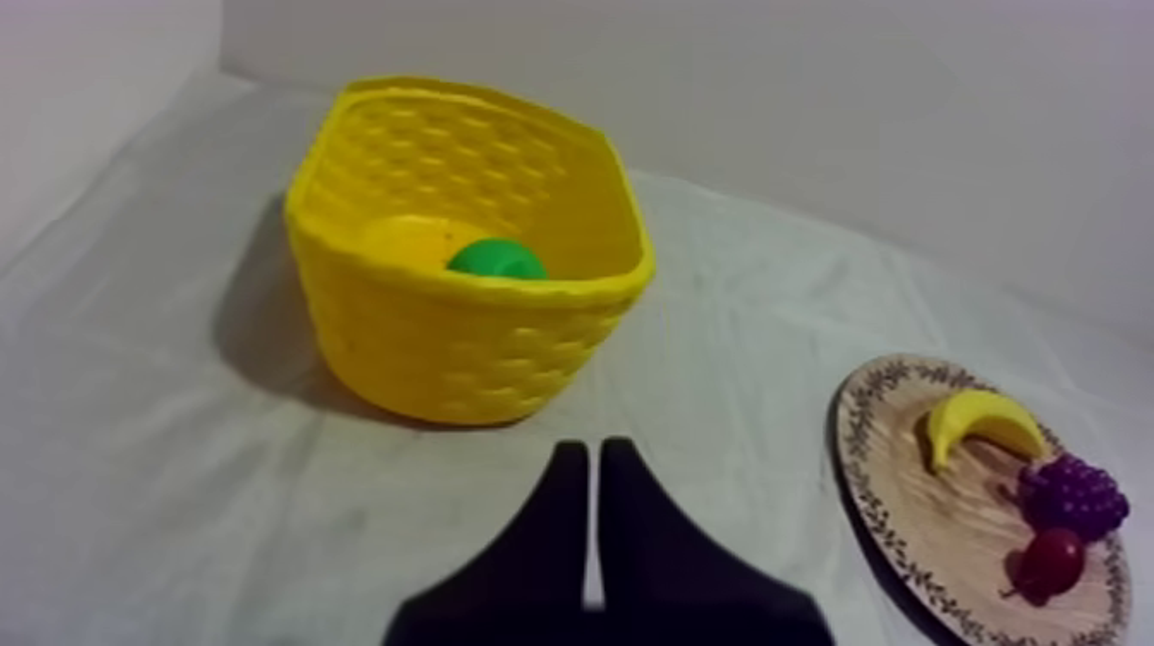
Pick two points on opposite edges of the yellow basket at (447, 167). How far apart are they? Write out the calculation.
Physical size ≈ 17.6 cm
Edges: (294, 183), (615, 324)
Size in pixels = √((615 - 294)² + (324 - 183)²) = 351 px
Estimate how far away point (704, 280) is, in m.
0.57
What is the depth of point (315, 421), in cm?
33.8
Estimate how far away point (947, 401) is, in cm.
47.7
